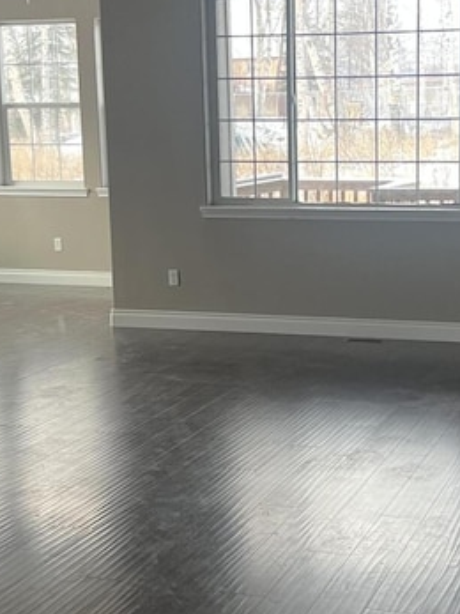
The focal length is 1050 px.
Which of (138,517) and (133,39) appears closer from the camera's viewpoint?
(138,517)

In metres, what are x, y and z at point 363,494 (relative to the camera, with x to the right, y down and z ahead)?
(0.56, 0.78, 4.34)

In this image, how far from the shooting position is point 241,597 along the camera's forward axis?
3.45 metres

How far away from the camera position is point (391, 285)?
7.38 m

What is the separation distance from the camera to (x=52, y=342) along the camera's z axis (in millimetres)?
7751

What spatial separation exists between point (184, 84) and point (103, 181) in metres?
2.37

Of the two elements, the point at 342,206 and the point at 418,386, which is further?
the point at 342,206

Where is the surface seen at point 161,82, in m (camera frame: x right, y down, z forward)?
(-0.49, -1.64, 7.78)

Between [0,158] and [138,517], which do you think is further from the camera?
[0,158]

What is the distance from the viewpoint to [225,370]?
6688 mm

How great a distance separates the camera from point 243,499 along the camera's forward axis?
4.37 meters

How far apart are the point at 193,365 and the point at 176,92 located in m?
2.14

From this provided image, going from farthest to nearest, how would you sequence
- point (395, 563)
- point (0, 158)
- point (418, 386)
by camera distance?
point (0, 158)
point (418, 386)
point (395, 563)

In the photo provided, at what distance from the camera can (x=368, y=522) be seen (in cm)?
402

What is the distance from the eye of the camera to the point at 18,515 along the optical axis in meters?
4.30

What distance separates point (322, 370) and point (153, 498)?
2351mm

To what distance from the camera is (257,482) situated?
15.0ft

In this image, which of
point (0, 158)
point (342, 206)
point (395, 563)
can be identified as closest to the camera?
point (395, 563)

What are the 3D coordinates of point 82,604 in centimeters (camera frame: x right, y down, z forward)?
(-47, 96, 348)

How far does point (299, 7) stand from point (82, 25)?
2926 mm

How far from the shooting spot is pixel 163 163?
7.89m

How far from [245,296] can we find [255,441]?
109 inches

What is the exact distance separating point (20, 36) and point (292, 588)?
25.4ft
